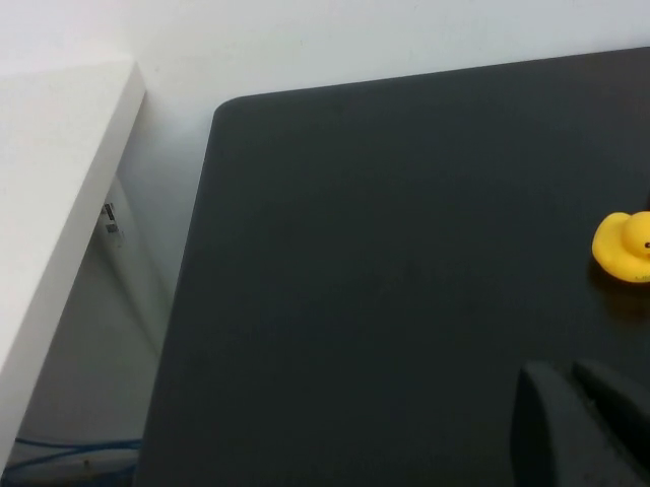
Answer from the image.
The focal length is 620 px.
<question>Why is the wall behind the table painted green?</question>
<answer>It's white, not green.</answer>
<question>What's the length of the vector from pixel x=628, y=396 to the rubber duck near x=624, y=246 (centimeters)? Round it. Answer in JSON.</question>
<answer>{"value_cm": 30}</answer>
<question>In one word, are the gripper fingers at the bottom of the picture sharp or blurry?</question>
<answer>Blurry</answer>
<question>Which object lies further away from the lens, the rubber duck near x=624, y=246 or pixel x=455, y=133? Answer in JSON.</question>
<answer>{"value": "pixel x=455, y=133"}</answer>
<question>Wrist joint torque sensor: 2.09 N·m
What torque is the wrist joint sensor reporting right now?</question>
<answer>2.09 N·m</answer>
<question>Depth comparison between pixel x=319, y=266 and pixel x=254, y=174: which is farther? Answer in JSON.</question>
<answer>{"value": "pixel x=254, y=174"}</answer>
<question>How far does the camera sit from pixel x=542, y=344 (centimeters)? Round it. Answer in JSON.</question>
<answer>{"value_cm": 36}</answer>
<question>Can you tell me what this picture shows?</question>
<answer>A mostly bare black tabletop stands against a white wall, with a yellow rubber duck at the right edge, part of a white surface on the left, and dark gripper fingers at the lower right.</answer>
